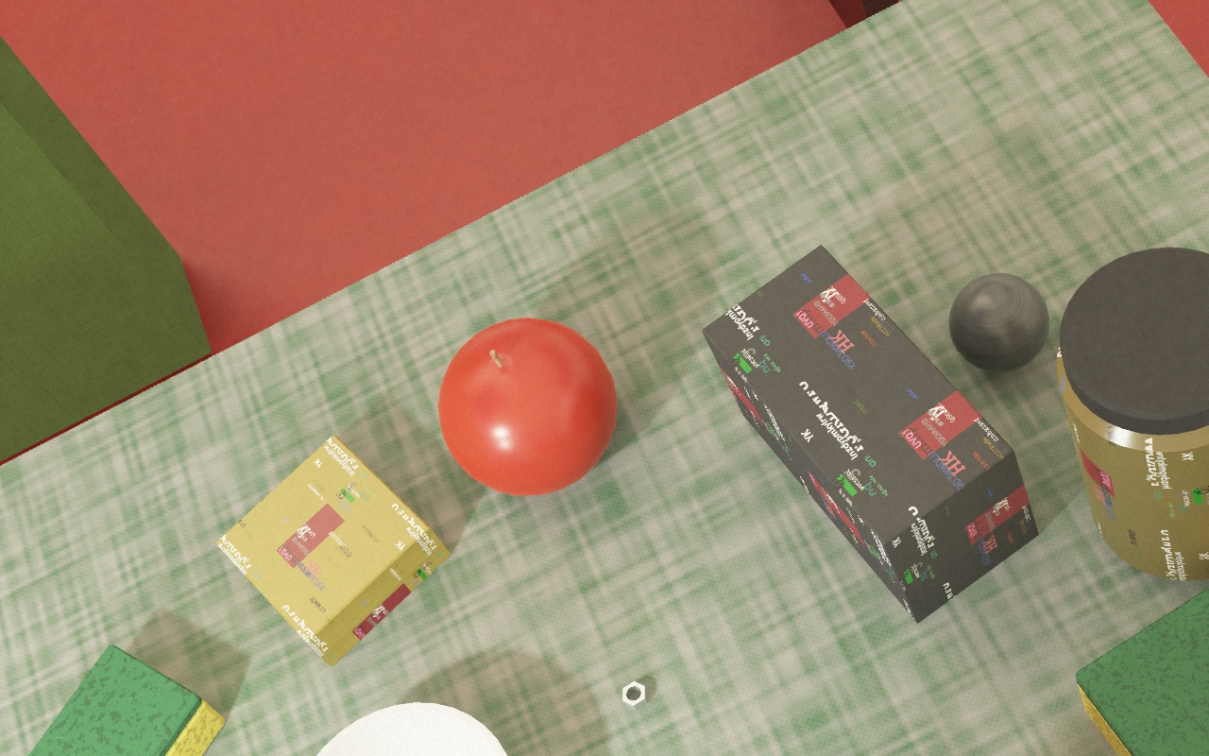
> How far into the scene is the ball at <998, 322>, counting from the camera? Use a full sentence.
The picture puts the ball at <998, 322> at a depth of 92.0 centimetres.
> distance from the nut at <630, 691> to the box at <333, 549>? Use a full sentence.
A straight line from the nut at <630, 691> to the box at <333, 549> would be 15.2 centimetres long.
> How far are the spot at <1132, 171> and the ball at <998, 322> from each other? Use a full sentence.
Between the spot at <1132, 171> and the ball at <998, 322>, the distance is 12.0 centimetres.
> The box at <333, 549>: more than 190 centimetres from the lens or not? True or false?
False.
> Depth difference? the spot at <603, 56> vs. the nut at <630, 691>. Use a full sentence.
From the viewpoint, the spot at <603, 56> is farther than the nut at <630, 691> by approximately 121.8 centimetres.
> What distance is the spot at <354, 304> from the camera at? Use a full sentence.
From where the picture was taken, the spot at <354, 304> is about 108.2 centimetres away.
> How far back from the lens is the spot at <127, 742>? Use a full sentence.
The scene depth at the spot at <127, 742> is 95.3 centimetres.
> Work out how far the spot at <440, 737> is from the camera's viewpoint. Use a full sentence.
Along the camera's viewing axis, the spot at <440, 737> is 91.8 centimetres out.
